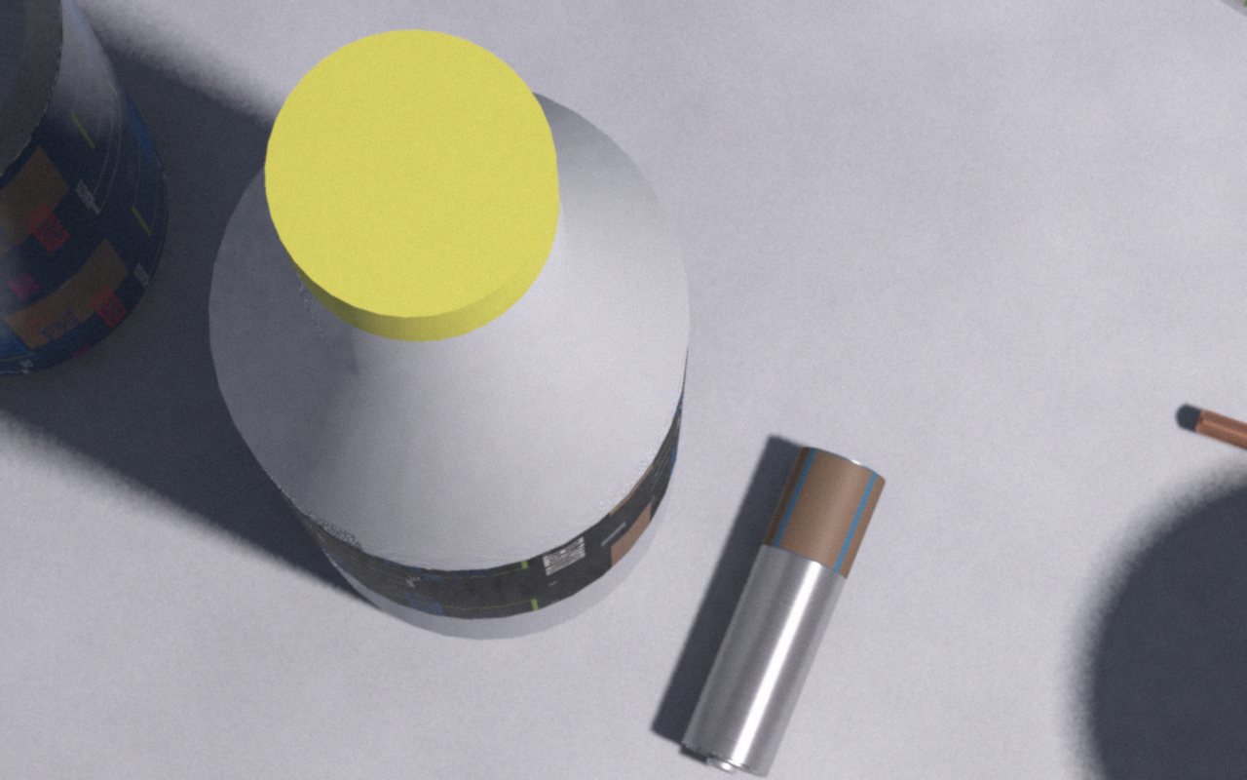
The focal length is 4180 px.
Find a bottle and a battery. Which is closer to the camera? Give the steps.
Bottle: pixel (455, 337), depth ~ 44.8 cm
Battery: pixel (783, 612), depth ~ 64.0 cm
Depths: 44.8 < 64.0
Answer: bottle
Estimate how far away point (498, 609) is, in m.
0.600
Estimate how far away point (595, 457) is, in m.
0.509
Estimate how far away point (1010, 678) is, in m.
0.653
